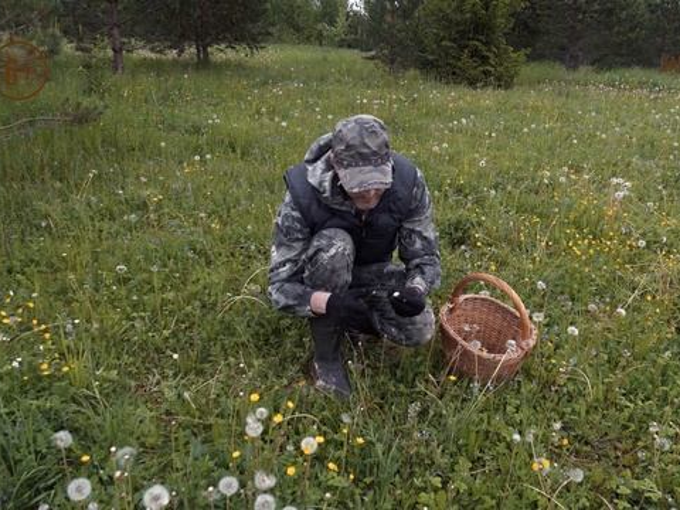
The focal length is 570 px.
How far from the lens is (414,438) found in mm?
2553

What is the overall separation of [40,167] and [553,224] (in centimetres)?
451

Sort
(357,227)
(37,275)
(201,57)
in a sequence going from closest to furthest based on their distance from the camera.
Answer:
(357,227), (37,275), (201,57)

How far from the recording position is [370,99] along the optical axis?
891 centimetres

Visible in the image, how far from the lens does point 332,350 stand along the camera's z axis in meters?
2.95

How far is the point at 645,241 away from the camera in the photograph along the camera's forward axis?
14.4 ft

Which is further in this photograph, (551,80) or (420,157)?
(551,80)

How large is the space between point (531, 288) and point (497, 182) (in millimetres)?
1948

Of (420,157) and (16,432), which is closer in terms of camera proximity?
(16,432)

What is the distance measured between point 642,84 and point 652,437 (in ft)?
51.9

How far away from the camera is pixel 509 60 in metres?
12.1

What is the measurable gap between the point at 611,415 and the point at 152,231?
3315 millimetres

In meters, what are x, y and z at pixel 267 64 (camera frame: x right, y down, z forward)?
(-1.80, -4.73, 14.24)

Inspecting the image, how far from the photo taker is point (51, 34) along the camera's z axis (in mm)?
5421

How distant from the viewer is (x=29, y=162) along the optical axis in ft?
17.3

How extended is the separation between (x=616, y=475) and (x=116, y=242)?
11.3 ft

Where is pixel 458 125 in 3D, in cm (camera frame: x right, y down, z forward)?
(159, -174, 757)

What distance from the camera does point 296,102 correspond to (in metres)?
8.40

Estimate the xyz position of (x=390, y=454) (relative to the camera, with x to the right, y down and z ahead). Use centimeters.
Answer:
(22, 87, 246)

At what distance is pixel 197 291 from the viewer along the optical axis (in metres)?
3.67

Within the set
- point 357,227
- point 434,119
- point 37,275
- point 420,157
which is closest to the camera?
point 357,227

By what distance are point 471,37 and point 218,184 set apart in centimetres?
921

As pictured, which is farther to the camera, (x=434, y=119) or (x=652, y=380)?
(x=434, y=119)
